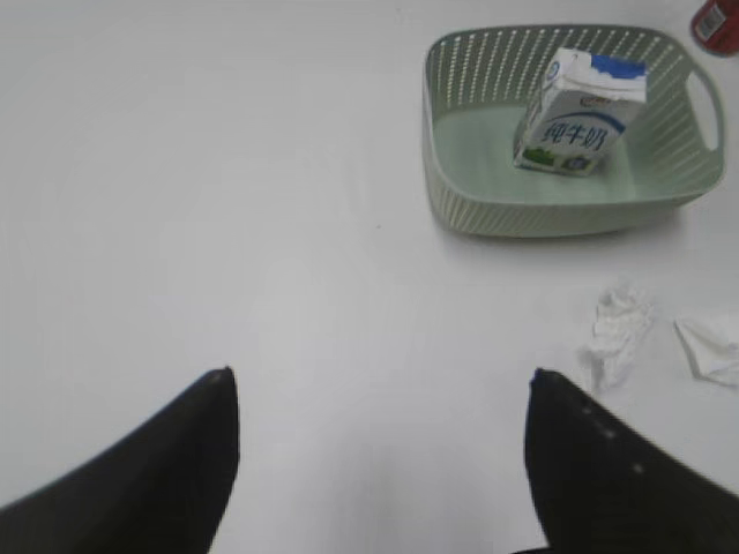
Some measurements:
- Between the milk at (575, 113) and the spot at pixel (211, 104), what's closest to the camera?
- Looks like the milk at (575, 113).
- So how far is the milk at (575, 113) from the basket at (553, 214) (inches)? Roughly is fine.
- 3 in or so.
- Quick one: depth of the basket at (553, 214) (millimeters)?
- Around 404 mm.
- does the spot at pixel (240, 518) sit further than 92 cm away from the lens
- No
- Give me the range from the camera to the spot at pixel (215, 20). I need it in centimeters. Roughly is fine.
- Estimated at 55 cm.
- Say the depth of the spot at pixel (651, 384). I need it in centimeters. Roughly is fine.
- The spot at pixel (651, 384) sits about 44 cm away.
